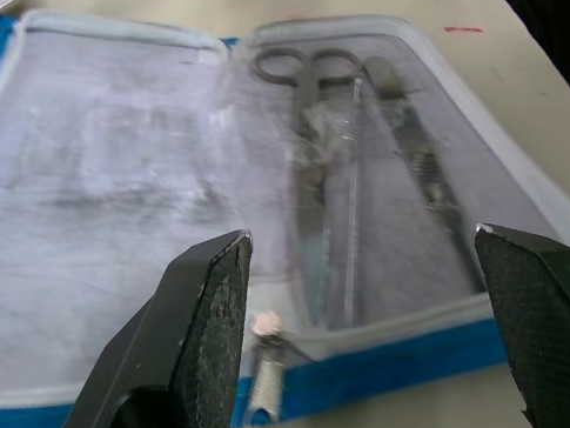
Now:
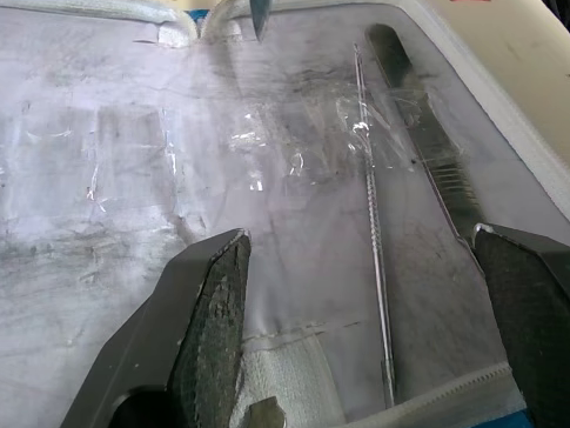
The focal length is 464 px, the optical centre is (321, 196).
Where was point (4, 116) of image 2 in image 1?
[80, 109]
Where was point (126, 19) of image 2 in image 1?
[172, 45]
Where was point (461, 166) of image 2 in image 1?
[436, 155]
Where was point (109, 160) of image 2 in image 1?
[157, 143]
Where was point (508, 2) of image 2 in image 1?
[497, 35]
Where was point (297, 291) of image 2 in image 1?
[296, 237]
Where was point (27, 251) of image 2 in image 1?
[96, 200]
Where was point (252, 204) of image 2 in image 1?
[264, 180]
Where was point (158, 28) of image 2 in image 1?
[197, 52]
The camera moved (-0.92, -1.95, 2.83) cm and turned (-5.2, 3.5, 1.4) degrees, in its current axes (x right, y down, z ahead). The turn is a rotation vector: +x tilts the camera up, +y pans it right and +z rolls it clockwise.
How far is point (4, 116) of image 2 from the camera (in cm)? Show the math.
In image 1: (80, 109)
Lens distortion: too large to triangulate
Depth ≈ 11.9 cm
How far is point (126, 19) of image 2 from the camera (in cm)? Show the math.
In image 1: (172, 45)
Lens distortion: small
With the camera's turn undone = (172, 45) rotated by (5.2, -3.5, -1.4) degrees = (130, -3)
Shift in y = -3 − 19 = -22 px
Pixels from centre = -3 − 196 = -199 px
Depth = (focal length × move down − pixels from centre × move ahead) ÷ shift = (464 × (-1.95) − (-199) × 2.83) ÷ (-22) = (-904.8 − (-563.17)) ÷ (-22) = -341.63 ÷ (-22) = 15.5 cm
